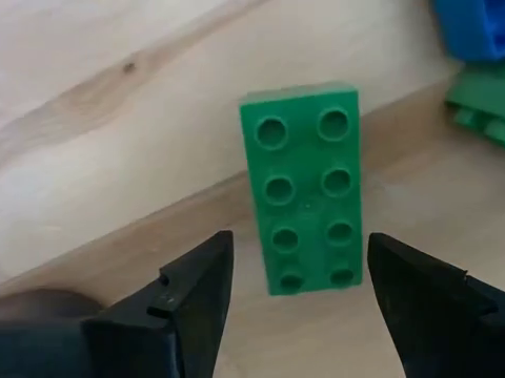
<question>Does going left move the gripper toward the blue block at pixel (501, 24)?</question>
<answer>no</answer>
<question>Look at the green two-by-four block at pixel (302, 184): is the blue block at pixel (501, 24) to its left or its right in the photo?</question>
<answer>right</answer>
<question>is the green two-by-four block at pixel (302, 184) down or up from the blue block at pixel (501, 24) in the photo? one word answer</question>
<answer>down</answer>
